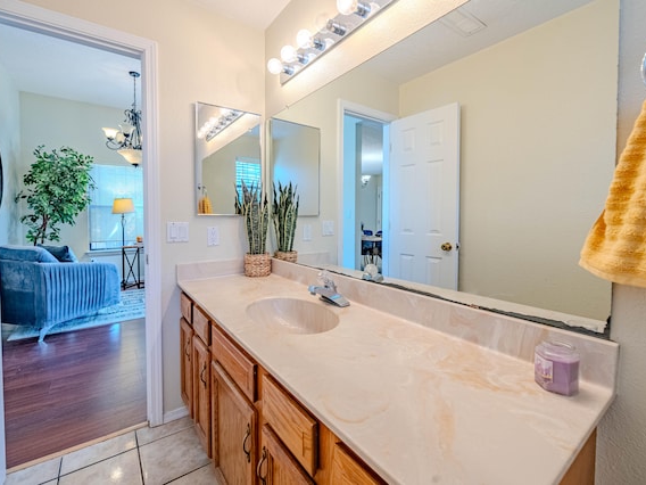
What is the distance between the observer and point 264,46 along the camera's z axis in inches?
83.8

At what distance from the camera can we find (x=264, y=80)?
2.15m

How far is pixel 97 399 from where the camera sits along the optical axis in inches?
82.2

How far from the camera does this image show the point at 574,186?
2.59ft

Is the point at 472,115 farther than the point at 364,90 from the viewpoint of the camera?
No

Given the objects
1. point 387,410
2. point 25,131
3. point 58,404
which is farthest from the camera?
point 25,131

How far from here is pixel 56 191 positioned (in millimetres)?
4019

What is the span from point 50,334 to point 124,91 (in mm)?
3187

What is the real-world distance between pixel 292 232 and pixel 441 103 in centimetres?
119

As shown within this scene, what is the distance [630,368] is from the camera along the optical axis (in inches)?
27.3

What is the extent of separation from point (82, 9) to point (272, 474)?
2199 mm

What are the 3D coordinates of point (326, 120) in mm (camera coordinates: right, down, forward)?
(20, -676, 1733)

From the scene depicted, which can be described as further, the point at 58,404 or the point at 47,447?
the point at 58,404

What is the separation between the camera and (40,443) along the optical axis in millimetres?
1671

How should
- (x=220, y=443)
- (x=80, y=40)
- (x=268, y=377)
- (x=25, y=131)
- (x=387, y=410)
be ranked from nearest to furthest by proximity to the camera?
(x=387, y=410) → (x=268, y=377) → (x=220, y=443) → (x=80, y=40) → (x=25, y=131)

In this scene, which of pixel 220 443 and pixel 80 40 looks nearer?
pixel 220 443

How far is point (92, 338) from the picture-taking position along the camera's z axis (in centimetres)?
306

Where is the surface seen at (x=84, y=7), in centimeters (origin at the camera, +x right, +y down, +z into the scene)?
(-120, -118, 155)

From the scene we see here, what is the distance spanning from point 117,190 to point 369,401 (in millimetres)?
5776

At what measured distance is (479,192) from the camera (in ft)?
3.34

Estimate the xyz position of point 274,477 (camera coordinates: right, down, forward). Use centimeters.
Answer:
(-13, 64, 85)

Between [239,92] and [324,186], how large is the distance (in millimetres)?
903

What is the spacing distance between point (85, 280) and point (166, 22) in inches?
109
